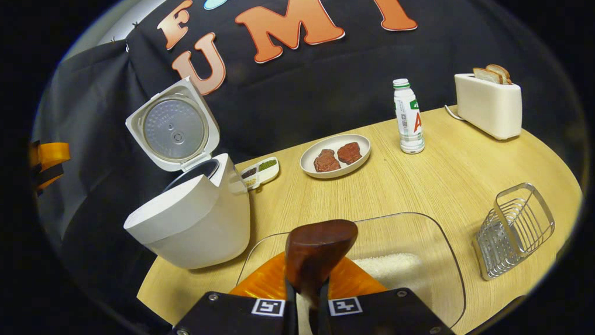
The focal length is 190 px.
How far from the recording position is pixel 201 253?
0.279 m

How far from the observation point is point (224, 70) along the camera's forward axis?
664 mm

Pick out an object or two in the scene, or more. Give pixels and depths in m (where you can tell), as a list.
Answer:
- wire holder [513,228]
- wooden spoon [317,252]: 0.075 m

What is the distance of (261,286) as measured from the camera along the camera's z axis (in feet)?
0.284

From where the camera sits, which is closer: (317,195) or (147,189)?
(317,195)

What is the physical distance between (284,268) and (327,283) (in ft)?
0.107

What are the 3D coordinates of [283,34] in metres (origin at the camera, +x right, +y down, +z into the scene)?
(-0.060, -0.569, 0.546)

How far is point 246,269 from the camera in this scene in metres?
0.298

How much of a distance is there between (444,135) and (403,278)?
17.32 inches

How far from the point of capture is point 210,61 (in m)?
0.637

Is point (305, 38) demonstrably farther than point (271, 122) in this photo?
No

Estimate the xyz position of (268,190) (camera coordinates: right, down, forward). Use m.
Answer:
(-0.083, 0.076, 0.534)

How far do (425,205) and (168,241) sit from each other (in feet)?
1.452

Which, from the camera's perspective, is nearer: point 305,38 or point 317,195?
point 317,195

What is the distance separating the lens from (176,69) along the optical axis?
663mm

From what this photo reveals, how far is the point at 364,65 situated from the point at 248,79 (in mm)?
466

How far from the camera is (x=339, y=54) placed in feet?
1.872

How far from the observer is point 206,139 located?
1.607 feet
